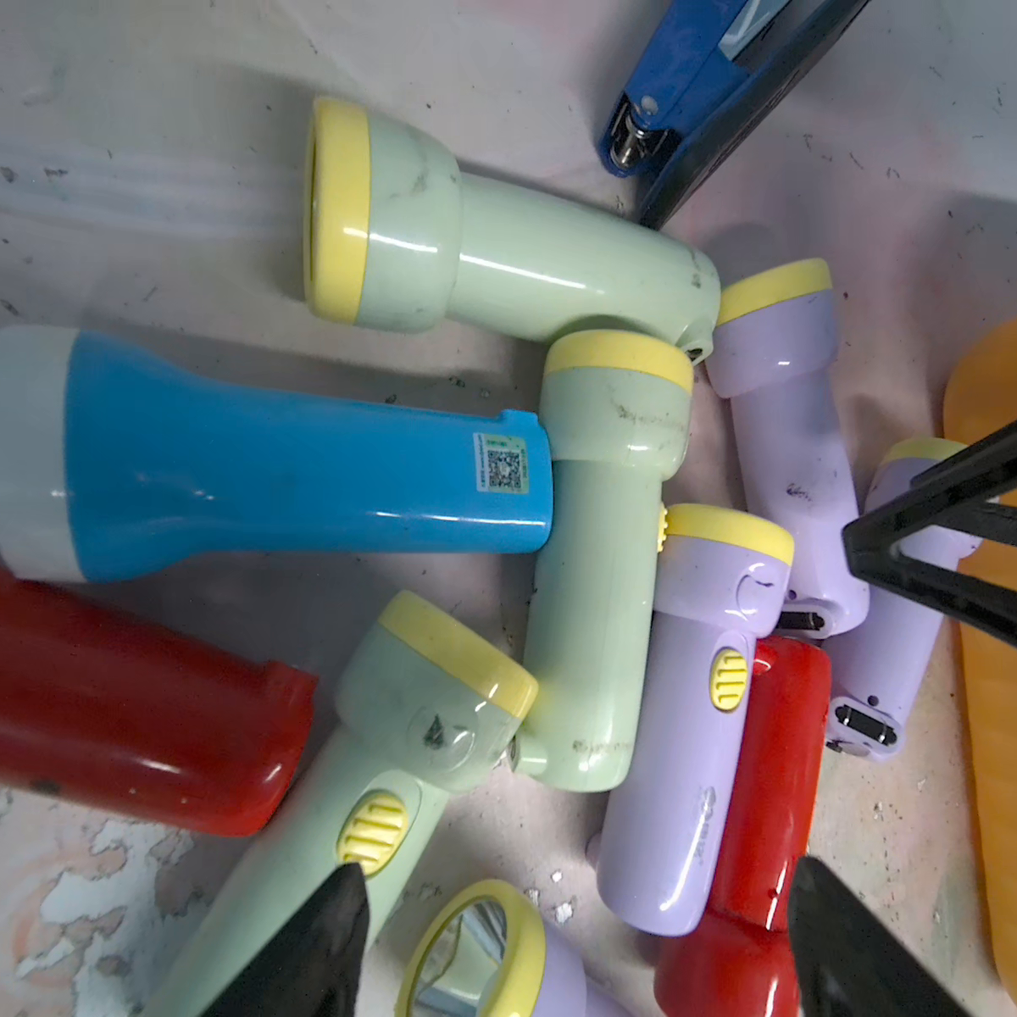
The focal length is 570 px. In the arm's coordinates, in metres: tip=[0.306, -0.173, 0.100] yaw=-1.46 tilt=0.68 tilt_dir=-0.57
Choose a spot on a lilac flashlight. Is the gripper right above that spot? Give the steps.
Lilac flashlight: pixel (688, 730)
Going straight down, the gripper lands at: (486, 774)
Error right in the picture: about 0.063 m
Error up in the picture: about 0.001 m
Picture right, in the arm's axes = (cos(yaw), sin(yaw)) = (cos(-1.46), sin(-1.46)) = (0.111, -0.994)
Picture up, in the arm's axes = (-sin(yaw), cos(yaw)) = (0.994, 0.111)
Move = error right * picture right + error up * picture up = 0.063 * (0.111, -0.994) + 0.001 * (0.994, 0.111) = (0.008, -0.063) m
Target = tip + move = (0.306, -0.173) + (0.008, -0.063) = (0.314, -0.236) m
Length of the move = sqrt(0.008^2 + (-0.063)^2) = 0.064 m
Lined up (within 0.02 m)? 0.064 >= 0.02, so no
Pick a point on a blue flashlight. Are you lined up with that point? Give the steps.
Blue flashlight: pixel (275, 475)
Going straight down, the gripper lands at: (486, 774)
Error right in the picture: about -0.047 m
Error up in the picture: about 0.066 m
Picture right, in the arm's axes = (cos(yaw), sin(yaw)) = (cos(-1.46), sin(-1.46)) = (0.111, -0.994)
Picture up, in the arm's axes = (-sin(yaw), cos(yaw)) = (0.994, 0.111)
Move = error right * picture right + error up * picture up = -0.047 * (0.111, -0.994) + 0.066 * (0.994, 0.111) = (0.060, 0.054) m
Target = tip + move = (0.306, -0.173) + (0.060, 0.054) = (0.366, -0.119) m
Length of the move = sqrt(0.060^2 + 0.054^2) = 0.081 m
Lined up (within 0.02 m)? 0.081 >= 0.02, so no
